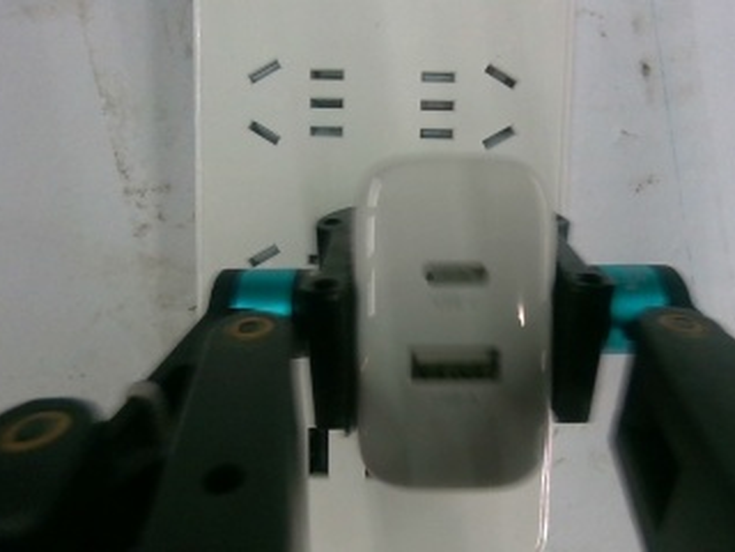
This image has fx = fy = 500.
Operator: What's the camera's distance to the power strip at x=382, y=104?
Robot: 0.114 meters or so.
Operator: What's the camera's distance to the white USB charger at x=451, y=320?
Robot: 0.087 meters or so.
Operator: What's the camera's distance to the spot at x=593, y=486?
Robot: 0.149 meters or so.
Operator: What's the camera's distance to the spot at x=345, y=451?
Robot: 0.122 meters or so.
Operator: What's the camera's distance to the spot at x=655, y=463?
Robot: 0.066 meters or so.
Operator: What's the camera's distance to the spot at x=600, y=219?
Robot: 0.141 meters or so.
